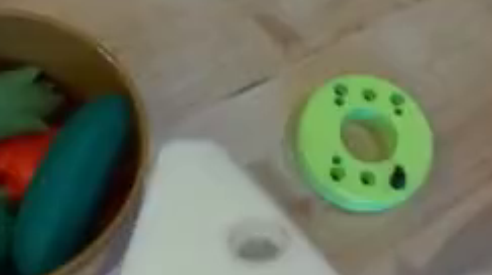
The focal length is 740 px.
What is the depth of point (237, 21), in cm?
49.5
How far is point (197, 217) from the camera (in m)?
0.12
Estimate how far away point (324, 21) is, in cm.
51.7
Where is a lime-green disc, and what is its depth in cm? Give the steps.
Position in the image: (363, 132)
Edges: (313, 93), (413, 193)
Size in pixels = √((413 - 313)² + (193 - 93)²) = 141 px
True size ≈ 8.8 cm
Depth = focal length · true size / size in pixels = 740 · 8.8 / 141 = 46.2 cm
